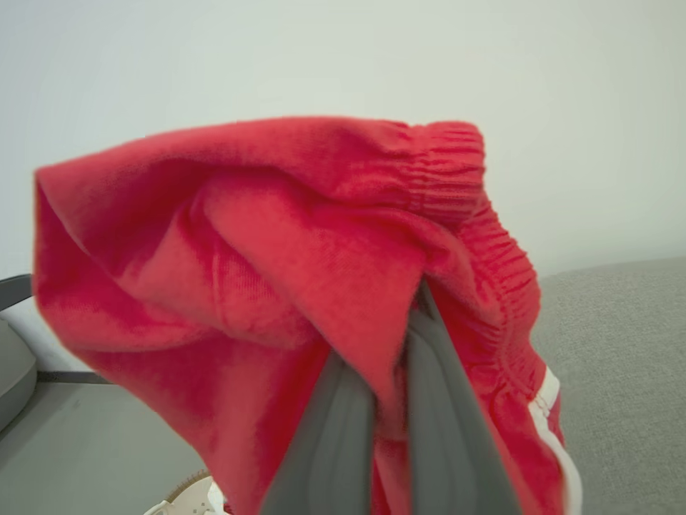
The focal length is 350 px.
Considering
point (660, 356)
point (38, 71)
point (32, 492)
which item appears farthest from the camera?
point (32, 492)

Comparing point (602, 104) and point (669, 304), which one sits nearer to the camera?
point (669, 304)

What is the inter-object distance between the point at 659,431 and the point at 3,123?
101.3cm

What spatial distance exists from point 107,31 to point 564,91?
0.63m

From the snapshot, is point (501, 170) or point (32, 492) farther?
point (32, 492)

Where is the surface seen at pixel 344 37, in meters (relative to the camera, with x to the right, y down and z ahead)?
(0.002, -0.277, 0.444)

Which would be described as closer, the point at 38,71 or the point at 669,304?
the point at 669,304

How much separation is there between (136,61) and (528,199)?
1.994 feet

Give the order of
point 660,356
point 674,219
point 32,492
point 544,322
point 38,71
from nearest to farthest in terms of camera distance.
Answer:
point 660,356 < point 544,322 < point 674,219 < point 38,71 < point 32,492

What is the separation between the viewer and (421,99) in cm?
45.5

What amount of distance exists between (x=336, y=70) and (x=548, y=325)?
403mm

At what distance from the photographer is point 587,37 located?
1.206 feet

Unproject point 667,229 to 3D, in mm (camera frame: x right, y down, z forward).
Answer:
(454, -39, 452)

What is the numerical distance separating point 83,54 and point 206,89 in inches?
8.10

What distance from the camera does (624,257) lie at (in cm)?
48.9

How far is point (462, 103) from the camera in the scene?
17.48 inches

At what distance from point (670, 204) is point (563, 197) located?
0.452ft

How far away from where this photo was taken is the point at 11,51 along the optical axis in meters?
0.59

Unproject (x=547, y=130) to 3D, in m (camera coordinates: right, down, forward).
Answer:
(0.262, -0.163, 0.432)

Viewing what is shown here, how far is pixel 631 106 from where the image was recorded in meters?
0.39

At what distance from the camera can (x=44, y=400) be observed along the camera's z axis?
41.78 inches

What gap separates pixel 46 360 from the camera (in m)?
1.07

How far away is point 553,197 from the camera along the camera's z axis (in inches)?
18.68
